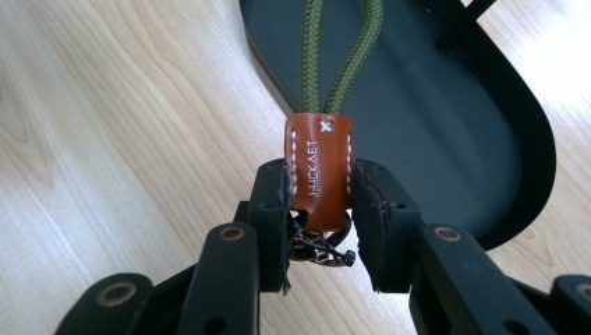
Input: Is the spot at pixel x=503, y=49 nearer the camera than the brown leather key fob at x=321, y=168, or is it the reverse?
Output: the brown leather key fob at x=321, y=168
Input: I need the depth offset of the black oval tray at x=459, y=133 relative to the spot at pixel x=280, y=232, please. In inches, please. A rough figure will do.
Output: 7 inches
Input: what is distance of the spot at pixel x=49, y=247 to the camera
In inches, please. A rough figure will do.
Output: 9 inches
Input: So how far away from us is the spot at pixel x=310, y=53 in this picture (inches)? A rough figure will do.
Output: 4 inches
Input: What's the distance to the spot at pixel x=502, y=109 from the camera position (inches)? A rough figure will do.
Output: 10 inches
